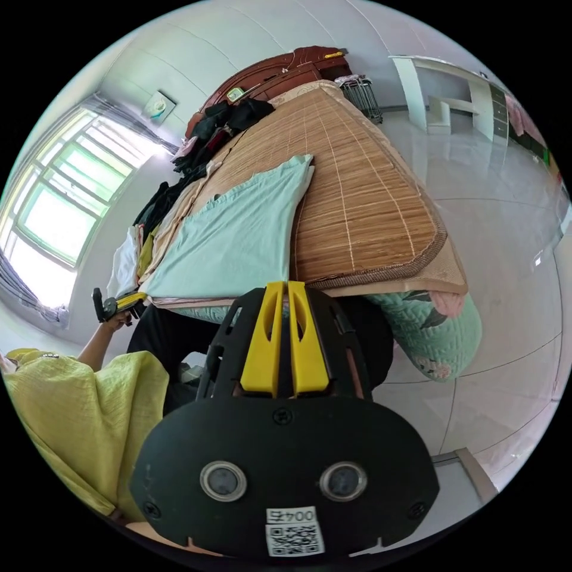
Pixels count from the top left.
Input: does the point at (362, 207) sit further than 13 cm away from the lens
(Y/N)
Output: Y
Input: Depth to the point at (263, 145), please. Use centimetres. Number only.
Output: 58.4
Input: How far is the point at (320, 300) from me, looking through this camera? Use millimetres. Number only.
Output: 101
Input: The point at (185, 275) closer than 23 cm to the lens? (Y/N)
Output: N
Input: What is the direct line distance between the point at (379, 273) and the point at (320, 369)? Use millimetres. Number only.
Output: 142
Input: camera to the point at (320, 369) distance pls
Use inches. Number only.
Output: 2.6
